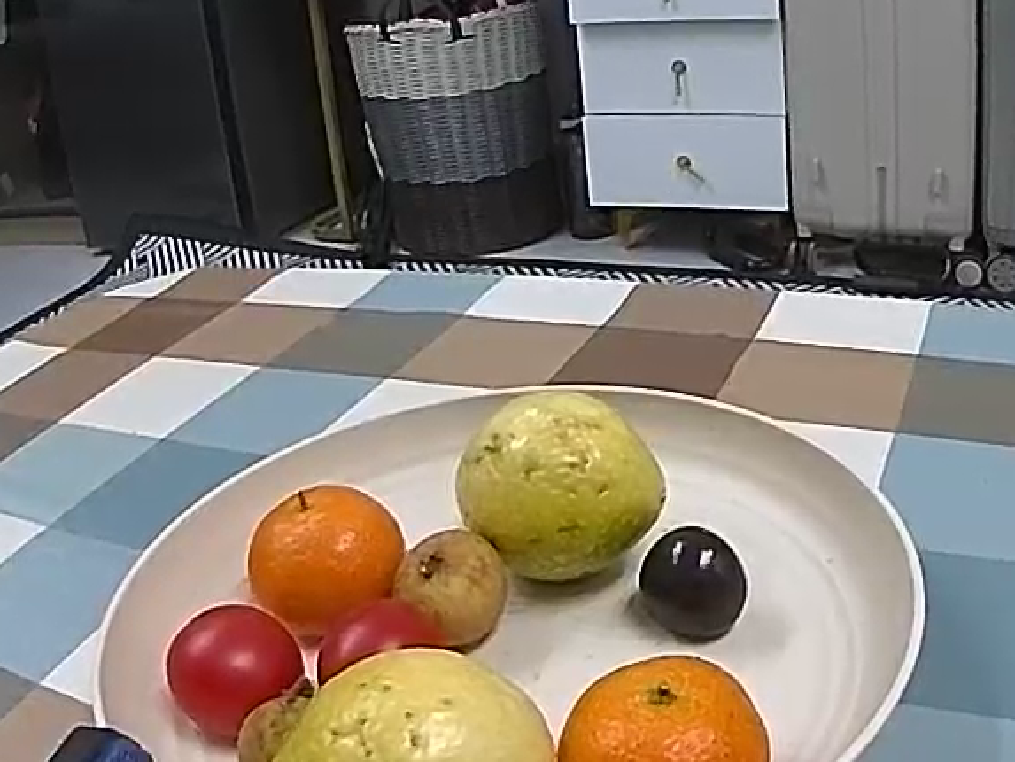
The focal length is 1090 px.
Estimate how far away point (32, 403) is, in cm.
44.4
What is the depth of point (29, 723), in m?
0.256
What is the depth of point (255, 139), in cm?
224.2
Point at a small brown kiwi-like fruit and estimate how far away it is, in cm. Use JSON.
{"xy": [454, 576], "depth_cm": 25.7}
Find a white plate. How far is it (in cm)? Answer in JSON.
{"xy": [828, 631], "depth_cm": 26.2}
